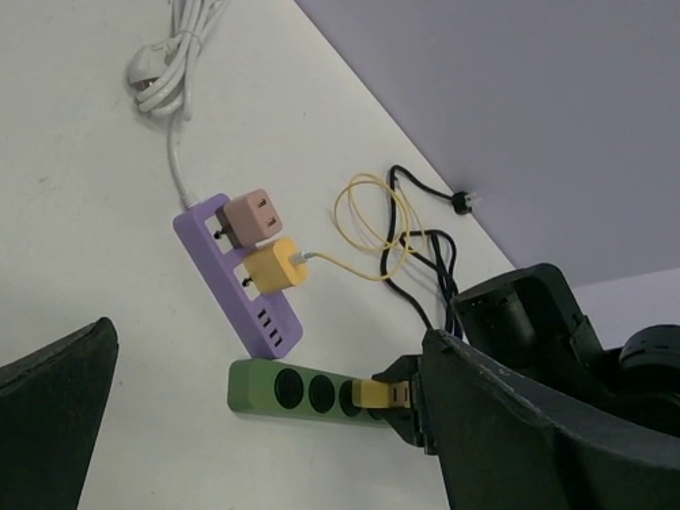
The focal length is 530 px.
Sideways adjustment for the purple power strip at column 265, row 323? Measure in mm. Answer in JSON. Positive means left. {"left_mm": 18}
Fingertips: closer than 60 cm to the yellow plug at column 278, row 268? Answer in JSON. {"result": true}
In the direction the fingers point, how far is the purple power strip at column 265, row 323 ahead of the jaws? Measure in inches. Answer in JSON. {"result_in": 7.8}
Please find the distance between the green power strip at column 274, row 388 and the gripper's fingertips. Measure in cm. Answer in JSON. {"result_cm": 34.0}
